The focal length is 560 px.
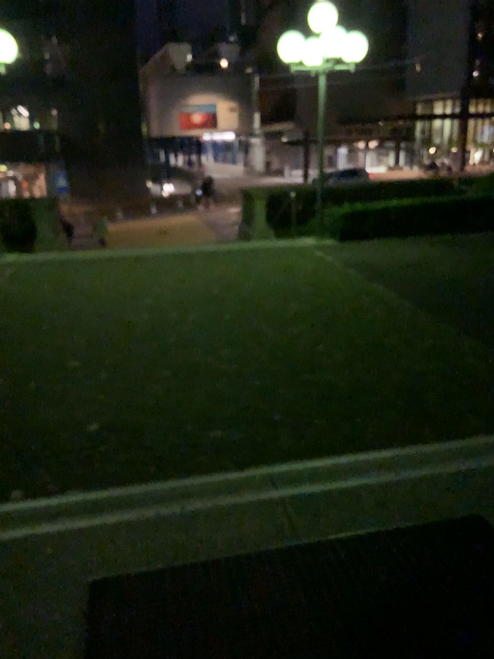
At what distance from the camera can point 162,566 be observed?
6.72 feet

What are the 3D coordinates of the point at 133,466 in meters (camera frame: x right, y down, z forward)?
(-0.70, 0.89, 3.48)

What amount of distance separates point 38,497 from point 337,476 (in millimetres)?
1669

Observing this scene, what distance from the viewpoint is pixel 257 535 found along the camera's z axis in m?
2.19

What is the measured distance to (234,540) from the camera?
217 cm

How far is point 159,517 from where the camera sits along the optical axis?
2334 millimetres

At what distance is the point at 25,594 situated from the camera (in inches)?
76.7

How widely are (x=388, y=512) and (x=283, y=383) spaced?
234cm

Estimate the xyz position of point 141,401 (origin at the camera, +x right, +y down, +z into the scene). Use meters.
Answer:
(-0.81, 0.62, 4.36)

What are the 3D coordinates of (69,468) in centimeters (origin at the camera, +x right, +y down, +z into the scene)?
(-109, 90, 344)

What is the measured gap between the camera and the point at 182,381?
15.5ft

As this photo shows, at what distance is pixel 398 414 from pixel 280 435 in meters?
0.90

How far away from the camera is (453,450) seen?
2811mm

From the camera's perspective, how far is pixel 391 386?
4.47 metres

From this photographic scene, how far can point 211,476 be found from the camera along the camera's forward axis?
281 cm
